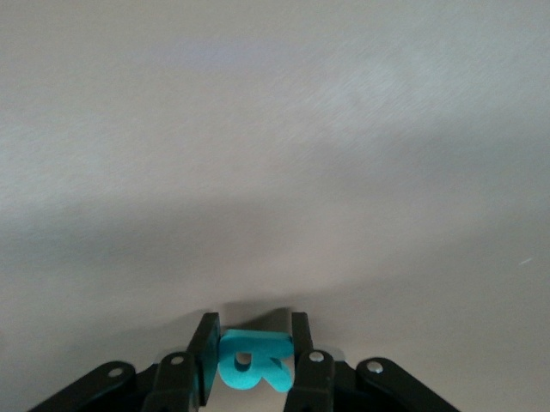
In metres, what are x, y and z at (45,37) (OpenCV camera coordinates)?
(-0.104, -0.076, 0.147)

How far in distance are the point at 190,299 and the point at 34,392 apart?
0.090m

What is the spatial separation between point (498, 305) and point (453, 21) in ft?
0.475

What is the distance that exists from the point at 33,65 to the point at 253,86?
99 mm

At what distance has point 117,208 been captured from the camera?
0.157 m

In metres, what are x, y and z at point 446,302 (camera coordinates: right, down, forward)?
(0.088, 0.049, 0.171)

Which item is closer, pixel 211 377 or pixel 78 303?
pixel 211 377

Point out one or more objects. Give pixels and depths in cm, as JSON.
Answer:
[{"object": "teal letter", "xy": [251, 360], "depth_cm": 14.4}]

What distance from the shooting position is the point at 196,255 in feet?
0.529

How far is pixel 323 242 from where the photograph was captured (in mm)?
164

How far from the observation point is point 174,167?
0.156 metres

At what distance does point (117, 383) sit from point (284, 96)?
13.1 cm

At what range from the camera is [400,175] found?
0.534ft

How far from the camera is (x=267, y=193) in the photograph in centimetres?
16.0

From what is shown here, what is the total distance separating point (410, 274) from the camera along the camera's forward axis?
16.8 cm

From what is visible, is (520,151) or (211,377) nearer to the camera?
(211,377)

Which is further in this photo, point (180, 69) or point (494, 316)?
point (494, 316)

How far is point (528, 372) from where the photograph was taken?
178 millimetres
